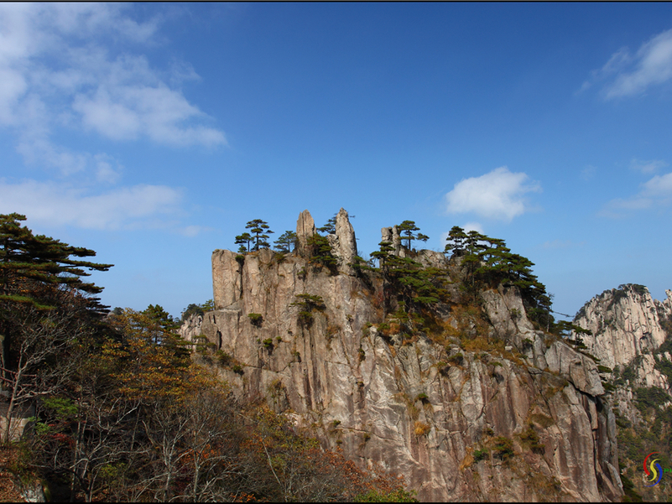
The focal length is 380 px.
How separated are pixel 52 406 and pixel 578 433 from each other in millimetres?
42382

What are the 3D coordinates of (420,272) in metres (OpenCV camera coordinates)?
(10.07, 2.44, 44.59)

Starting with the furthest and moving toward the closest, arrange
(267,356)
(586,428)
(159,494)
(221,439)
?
(267,356)
(586,428)
(221,439)
(159,494)

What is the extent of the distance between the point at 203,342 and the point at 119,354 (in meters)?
21.2

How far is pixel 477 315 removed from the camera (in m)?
43.8

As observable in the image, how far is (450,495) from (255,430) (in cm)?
1983

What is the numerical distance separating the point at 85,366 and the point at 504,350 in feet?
124

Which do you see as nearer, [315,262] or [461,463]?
[461,463]

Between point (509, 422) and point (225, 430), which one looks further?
point (509, 422)

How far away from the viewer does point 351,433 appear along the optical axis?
40.3 meters

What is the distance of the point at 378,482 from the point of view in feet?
116

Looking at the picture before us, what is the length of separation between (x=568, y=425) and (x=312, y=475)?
26313 millimetres

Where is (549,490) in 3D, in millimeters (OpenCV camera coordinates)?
(19780, 22042, 34315)

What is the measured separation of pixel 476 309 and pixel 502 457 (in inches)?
609

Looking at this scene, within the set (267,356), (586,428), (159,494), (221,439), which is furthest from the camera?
(267,356)

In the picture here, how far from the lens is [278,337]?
45.8 metres

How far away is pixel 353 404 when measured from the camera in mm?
41154

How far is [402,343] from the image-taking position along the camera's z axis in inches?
1631

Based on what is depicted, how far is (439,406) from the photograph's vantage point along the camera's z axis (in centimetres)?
3864

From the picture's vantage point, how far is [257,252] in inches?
1988

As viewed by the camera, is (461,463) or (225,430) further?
(461,463)

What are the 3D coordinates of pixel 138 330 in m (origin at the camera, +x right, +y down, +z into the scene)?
(-14.40, 5.81, 28.37)

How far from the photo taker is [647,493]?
224 ft
